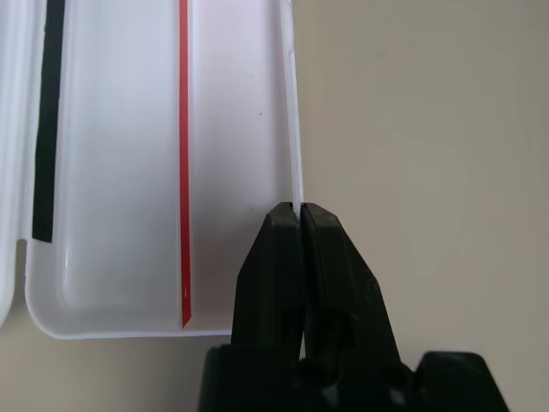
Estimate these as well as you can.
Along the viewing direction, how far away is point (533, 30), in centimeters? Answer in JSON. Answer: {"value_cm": 15.8}
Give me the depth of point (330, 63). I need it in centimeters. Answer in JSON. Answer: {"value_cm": 14.7}
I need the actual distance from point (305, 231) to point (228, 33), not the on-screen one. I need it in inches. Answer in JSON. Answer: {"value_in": 3.5}
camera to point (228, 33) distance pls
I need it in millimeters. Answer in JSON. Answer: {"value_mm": 146}
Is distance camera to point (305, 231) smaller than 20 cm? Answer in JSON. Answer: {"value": true}
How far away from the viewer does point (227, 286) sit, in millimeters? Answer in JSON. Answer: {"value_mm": 129}
